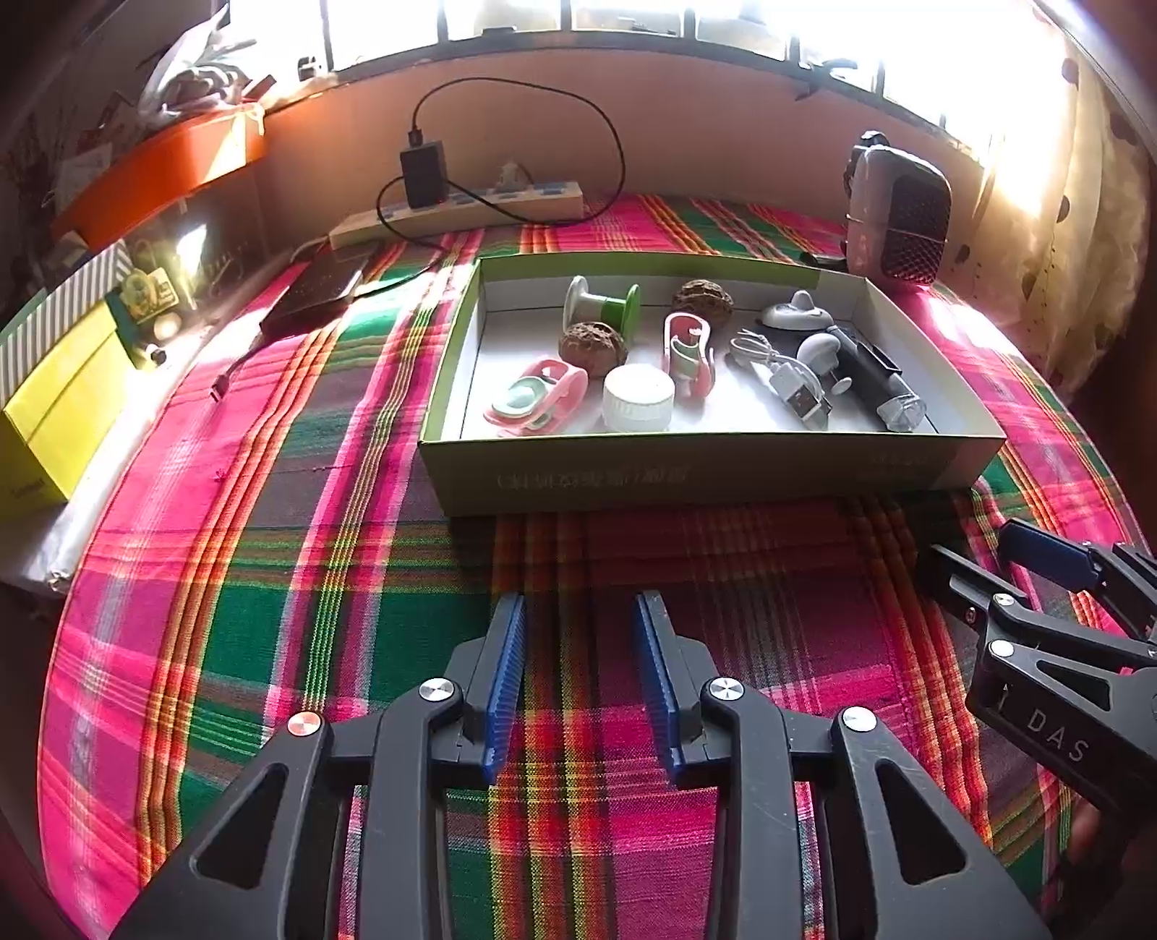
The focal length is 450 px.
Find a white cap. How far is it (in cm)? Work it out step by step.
Position in the image: (638, 398)
Opposite edges: (602, 398), (673, 398)
Size in the image = 673 - 602 = 71 px
True size ≈ 2.6 cm
Depth = focal length * true size / size in the image = 450 * 2.6 / 71 = 16.5 cm
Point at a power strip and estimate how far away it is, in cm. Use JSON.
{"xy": [463, 210], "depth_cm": 34.7}
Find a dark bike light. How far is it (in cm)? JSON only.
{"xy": [879, 380], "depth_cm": 17.2}
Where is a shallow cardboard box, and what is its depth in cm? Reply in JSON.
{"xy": [695, 474], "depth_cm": 13.6}
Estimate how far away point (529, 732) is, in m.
0.11
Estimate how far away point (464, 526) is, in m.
0.15
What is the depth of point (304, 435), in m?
0.18
